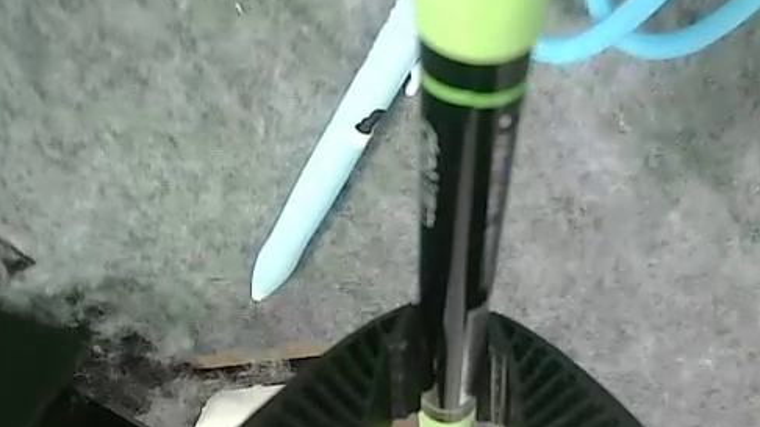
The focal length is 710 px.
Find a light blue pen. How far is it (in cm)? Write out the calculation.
Pixel: (380, 78)
Edge pixels: (321, 139), (356, 159)
Apparent size = sqrt((356 - 321)^2 + (159 - 139)^2) = 40 px
True size ≈ 1.0 cm
Distance from the camera = focal length * true size / apparent size = 710 * 1.0 / 40 = 17.8 cm
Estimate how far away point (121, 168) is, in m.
0.201
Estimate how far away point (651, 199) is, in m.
0.196
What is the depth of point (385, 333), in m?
0.123
